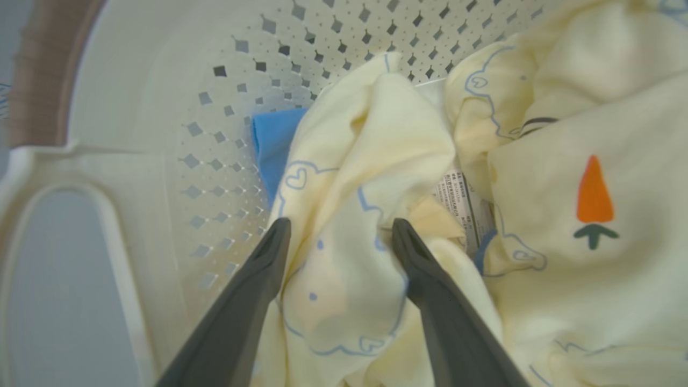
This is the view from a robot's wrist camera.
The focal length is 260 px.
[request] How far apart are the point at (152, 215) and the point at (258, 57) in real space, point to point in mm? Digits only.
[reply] 78
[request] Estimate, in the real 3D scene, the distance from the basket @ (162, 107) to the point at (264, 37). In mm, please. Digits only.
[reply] 49
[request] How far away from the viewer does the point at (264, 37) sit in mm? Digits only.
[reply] 106
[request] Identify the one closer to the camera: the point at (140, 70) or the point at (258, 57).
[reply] point at (140, 70)
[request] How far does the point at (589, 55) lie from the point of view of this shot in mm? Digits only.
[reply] 88
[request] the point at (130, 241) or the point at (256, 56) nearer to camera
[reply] point at (130, 241)
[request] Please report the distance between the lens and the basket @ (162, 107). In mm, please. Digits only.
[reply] 100
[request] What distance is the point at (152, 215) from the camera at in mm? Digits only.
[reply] 100
